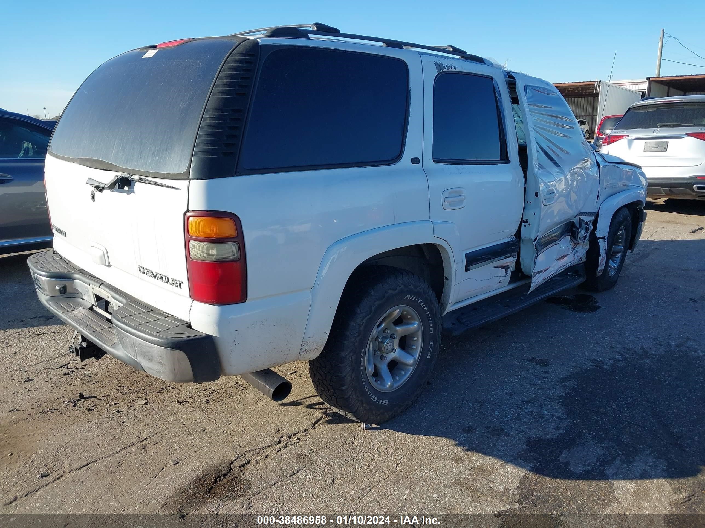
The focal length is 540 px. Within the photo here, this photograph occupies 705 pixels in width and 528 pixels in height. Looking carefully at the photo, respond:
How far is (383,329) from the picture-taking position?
10.1 feet

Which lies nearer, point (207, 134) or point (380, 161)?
point (207, 134)

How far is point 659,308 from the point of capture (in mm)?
5074

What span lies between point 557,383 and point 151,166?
9.41 ft

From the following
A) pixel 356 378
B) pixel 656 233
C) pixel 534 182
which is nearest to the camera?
pixel 356 378

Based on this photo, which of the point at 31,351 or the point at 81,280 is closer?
the point at 81,280

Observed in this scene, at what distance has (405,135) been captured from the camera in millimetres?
3064

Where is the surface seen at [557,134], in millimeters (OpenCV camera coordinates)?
(1694, -1066, 4473)

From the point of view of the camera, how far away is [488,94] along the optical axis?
3.76 metres

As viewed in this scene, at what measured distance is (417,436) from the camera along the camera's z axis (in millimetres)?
3062

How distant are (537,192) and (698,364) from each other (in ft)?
5.57

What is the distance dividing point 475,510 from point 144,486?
1.58 metres

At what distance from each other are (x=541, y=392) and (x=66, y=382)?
3125 millimetres

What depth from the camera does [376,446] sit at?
117 inches

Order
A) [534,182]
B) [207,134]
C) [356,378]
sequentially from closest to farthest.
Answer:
[207,134], [356,378], [534,182]

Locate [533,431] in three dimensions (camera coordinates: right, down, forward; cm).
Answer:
(104, 96, 311)

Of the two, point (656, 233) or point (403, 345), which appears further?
point (656, 233)

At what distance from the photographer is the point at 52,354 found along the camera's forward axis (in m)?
3.99

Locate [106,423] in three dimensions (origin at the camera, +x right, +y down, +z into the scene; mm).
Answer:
(-1422, 921, 3129)

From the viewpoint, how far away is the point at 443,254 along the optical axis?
3357 millimetres

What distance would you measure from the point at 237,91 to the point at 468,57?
1952 mm

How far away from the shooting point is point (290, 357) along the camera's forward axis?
8.57 feet

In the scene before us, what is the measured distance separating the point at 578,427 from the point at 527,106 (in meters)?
2.35
